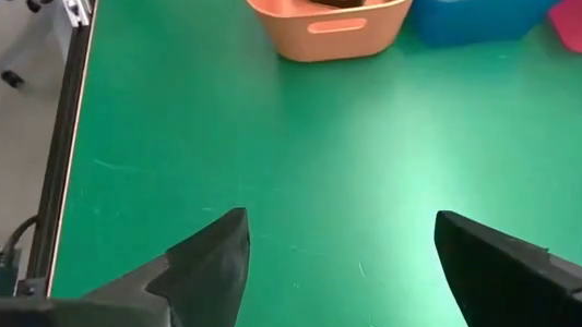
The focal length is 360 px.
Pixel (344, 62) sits 13.9 inches from the camera.
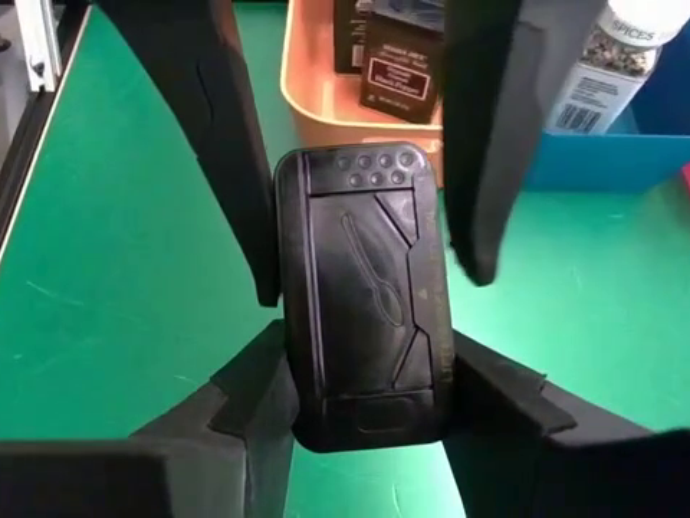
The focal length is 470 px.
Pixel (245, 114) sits 3.2 inches from the camera.
